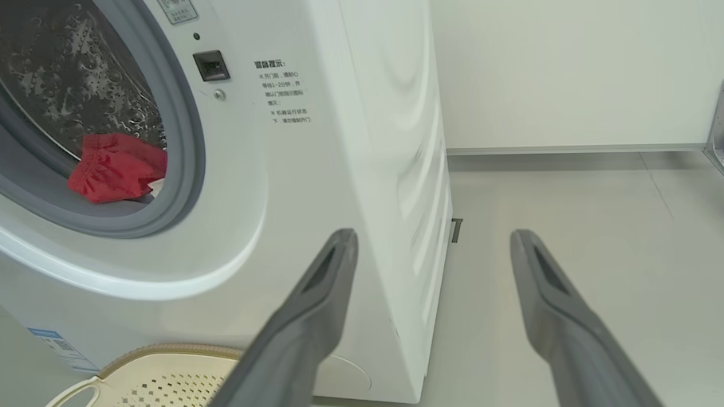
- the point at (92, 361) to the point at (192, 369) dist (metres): 0.225
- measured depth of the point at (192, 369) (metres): 0.518
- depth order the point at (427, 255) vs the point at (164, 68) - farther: point at (427, 255)
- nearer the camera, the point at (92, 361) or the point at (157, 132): point at (157, 132)
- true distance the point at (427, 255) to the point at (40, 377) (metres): 0.702
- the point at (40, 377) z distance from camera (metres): 0.707
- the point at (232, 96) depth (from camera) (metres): 0.317
